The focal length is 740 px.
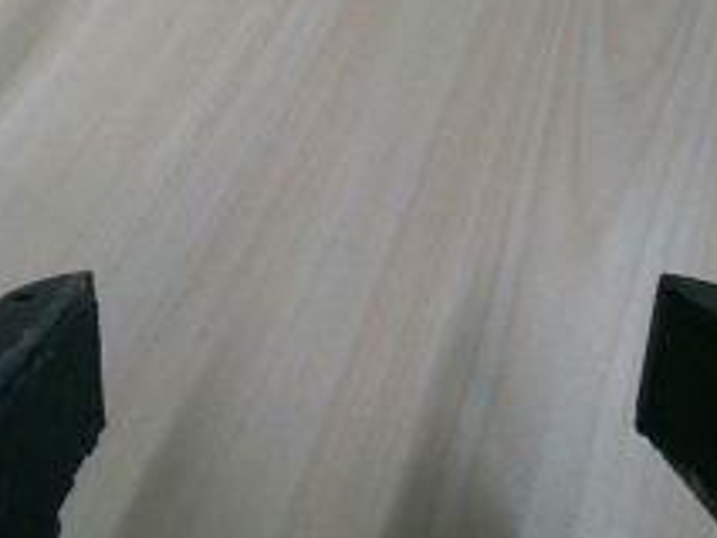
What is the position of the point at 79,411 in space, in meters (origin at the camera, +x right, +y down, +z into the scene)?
(-0.033, 0.017, 0.085)

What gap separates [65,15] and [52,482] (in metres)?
0.12

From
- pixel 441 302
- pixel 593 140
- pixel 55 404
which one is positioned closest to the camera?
pixel 55 404

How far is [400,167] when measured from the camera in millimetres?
154

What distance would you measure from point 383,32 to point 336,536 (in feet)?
0.36

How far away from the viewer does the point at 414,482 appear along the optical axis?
0.13 metres

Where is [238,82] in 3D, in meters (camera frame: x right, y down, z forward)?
(-0.026, -0.040, 0.157)

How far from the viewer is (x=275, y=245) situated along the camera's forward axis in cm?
14.2

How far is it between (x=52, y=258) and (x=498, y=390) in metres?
0.09

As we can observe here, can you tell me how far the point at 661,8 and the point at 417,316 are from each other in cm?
10.9

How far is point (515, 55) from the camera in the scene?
0.17m

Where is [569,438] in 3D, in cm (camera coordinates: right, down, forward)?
(3.8, 3.0, 13.4)

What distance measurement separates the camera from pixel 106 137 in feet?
0.48

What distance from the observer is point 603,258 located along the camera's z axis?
152 mm

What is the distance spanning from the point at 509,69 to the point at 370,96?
34 millimetres

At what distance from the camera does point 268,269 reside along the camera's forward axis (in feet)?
0.46

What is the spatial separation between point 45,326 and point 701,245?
133mm

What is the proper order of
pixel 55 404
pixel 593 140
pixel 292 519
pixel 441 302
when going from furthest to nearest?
pixel 593 140 → pixel 441 302 → pixel 292 519 → pixel 55 404

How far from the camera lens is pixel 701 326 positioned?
87mm

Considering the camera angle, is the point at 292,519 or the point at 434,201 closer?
the point at 292,519

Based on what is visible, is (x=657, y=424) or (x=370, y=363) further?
(x=370, y=363)

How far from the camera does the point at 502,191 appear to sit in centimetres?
15.6
